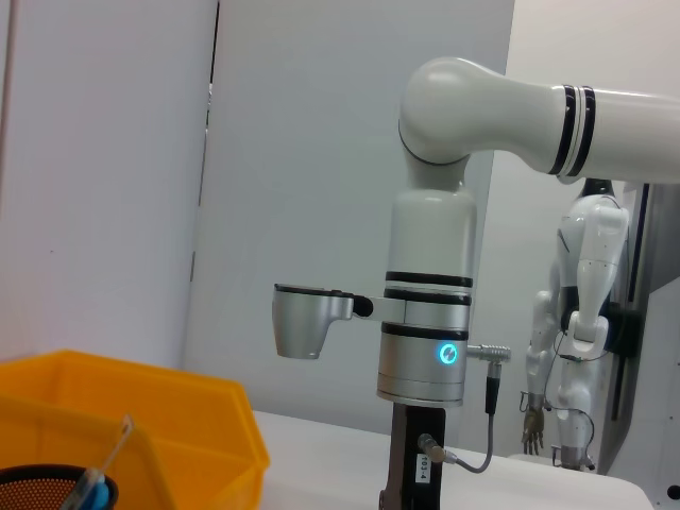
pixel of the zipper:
not in frame
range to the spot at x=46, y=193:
2.0 feet
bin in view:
yes
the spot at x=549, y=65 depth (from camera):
7.3 feet
